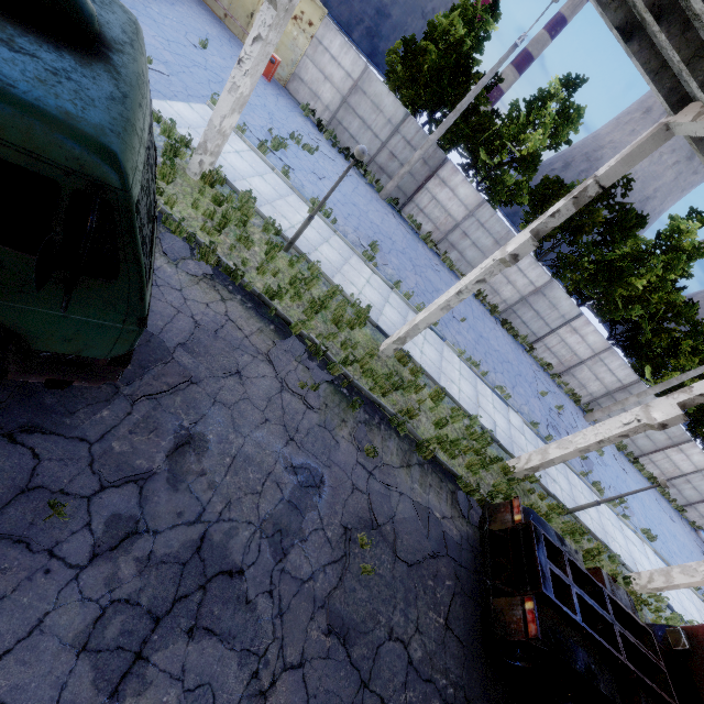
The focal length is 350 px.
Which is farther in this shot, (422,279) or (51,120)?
(422,279)

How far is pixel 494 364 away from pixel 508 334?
237 inches

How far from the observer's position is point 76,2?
2.50 meters

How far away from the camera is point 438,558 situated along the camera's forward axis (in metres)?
7.29

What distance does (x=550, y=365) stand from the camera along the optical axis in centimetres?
2317

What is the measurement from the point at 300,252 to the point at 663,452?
29.0 metres

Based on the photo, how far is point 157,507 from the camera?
459cm

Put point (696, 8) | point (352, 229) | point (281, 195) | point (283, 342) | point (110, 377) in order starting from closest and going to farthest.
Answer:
point (110, 377)
point (696, 8)
point (283, 342)
point (281, 195)
point (352, 229)

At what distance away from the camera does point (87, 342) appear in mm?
3479

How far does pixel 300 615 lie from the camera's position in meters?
5.01

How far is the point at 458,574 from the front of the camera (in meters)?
7.46

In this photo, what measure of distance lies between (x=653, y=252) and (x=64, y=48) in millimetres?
28366

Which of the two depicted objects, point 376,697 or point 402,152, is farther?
point 402,152

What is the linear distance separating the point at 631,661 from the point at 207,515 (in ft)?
32.4

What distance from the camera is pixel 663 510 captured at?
76.2 feet

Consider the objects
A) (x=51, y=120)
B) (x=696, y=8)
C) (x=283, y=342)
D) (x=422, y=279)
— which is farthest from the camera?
(x=422, y=279)

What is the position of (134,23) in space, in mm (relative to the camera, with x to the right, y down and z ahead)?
(-2171, -3281, 3518)

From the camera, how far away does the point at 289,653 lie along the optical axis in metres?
4.66

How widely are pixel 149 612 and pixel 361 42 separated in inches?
3319

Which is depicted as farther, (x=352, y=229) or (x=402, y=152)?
(x=402, y=152)

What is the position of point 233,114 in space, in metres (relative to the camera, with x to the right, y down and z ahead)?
(-2.79, -5.60, 8.31)

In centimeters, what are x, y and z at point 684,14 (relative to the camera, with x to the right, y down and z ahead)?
(473, -479, 500)

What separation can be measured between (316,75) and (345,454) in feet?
66.4
